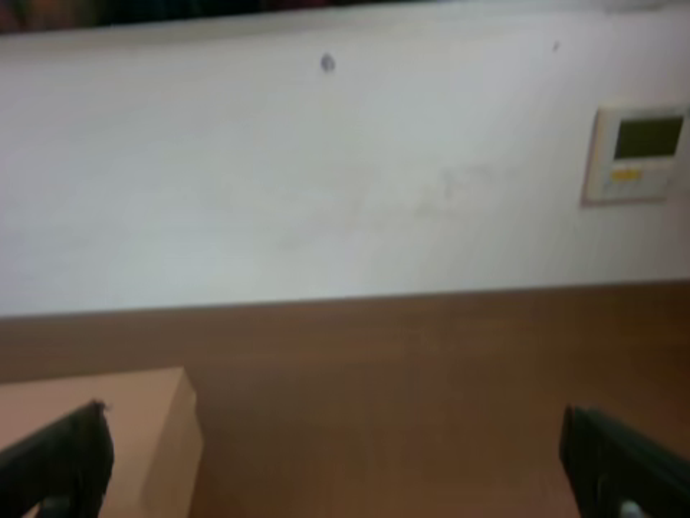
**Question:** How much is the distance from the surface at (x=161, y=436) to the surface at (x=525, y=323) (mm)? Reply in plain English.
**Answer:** Around 471 millimetres, point to point.

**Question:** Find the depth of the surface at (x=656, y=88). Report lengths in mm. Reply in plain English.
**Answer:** That's 583 millimetres.

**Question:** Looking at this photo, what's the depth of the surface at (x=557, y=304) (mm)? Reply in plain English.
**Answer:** The surface at (x=557, y=304) sits about 662 millimetres away.

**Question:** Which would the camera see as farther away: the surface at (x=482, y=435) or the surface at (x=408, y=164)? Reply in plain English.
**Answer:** Farther: the surface at (x=408, y=164)

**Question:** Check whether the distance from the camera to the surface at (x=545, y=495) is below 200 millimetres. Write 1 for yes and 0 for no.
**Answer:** 0

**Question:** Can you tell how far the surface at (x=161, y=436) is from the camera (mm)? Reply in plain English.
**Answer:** I'd say 360 millimetres.

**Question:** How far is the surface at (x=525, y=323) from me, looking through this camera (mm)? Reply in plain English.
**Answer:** Roughly 627 millimetres.

